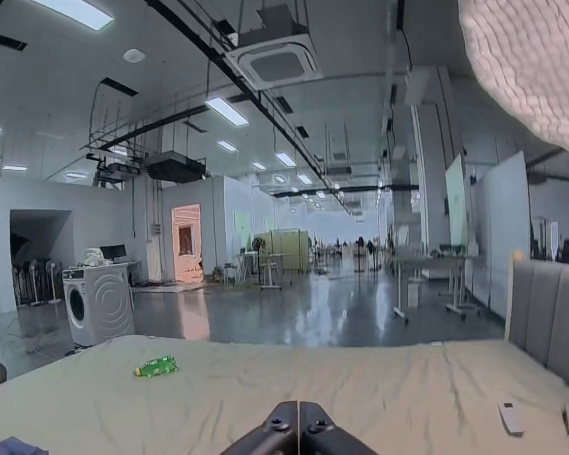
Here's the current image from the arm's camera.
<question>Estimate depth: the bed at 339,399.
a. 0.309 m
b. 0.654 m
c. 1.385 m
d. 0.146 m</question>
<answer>b</answer>
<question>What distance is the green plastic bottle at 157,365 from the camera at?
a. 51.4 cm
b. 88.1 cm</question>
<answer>b</answer>
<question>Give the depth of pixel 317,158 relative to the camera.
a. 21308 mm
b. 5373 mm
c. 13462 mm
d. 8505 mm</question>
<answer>d</answer>
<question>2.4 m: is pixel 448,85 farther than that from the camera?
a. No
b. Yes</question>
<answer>b</answer>
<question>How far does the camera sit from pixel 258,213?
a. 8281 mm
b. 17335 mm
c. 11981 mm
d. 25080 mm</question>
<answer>a</answer>
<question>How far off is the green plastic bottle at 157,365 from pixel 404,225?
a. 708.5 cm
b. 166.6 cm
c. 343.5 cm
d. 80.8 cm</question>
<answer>a</answer>
